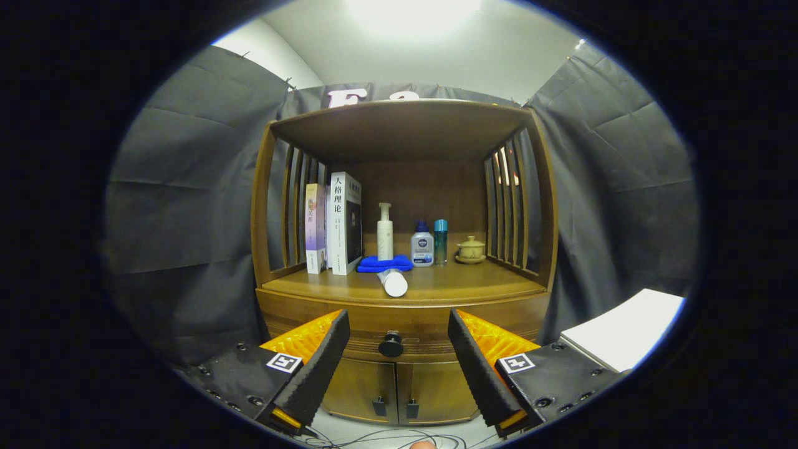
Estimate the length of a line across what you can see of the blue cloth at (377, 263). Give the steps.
True span ≈ 12.9 cm
Edges: (358, 265), (411, 262)
Span in pixels = √((411 - 358)² + (265 - 262)²) = 53 px
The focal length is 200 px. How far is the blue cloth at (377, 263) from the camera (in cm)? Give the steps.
Distance from the camera = focal length · true span / span in pixels = 200 · 12.9 / 53 = 48.7 cm
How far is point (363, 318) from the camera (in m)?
0.289
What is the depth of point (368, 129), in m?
0.415
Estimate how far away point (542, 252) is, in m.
0.315
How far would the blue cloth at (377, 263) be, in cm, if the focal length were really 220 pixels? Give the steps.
Distance from the camera = focal length · true span / span in pixels = 220 · 12.9 / 53 = 53.5 cm
